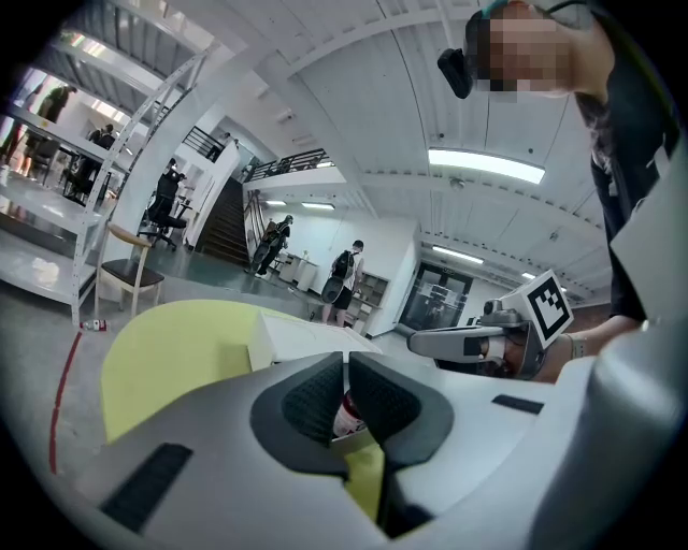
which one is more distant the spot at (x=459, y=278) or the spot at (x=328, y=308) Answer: The spot at (x=459, y=278)
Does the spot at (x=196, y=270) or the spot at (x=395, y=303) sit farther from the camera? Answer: The spot at (x=395, y=303)
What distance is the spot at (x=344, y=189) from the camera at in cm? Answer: About 311 centimetres
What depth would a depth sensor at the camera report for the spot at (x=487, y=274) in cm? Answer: About 396 centimetres
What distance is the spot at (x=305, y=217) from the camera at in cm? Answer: About 477 centimetres
